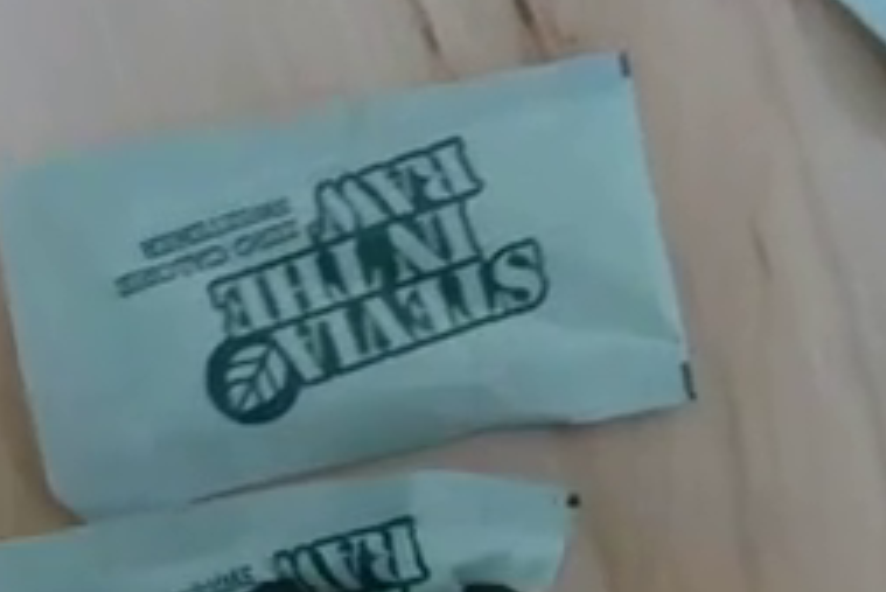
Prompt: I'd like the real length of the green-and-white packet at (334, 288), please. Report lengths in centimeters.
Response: 5.5 cm.

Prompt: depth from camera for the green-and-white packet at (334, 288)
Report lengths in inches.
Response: 3.7 in.

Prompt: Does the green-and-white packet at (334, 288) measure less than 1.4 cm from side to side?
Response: No.

